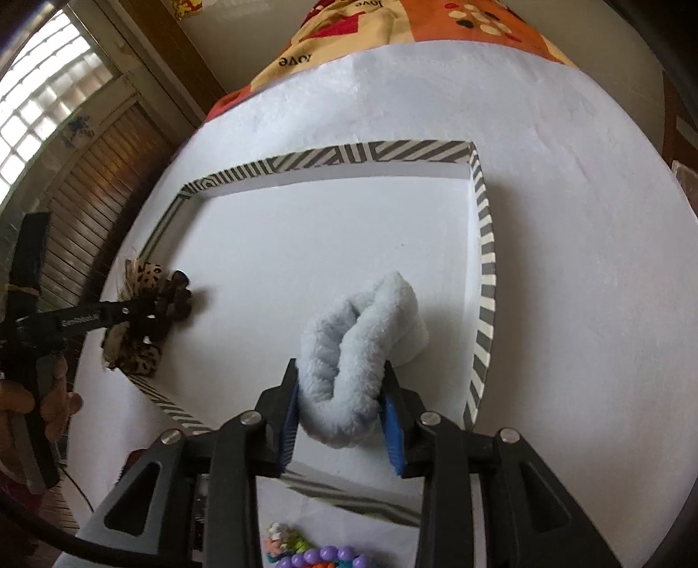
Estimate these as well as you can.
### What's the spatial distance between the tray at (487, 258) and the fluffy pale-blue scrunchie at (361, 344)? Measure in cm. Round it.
They're about 8 cm apart.

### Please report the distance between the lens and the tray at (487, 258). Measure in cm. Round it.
Its depth is about 12 cm.

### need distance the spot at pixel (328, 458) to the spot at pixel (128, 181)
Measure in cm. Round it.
Roughly 67 cm.

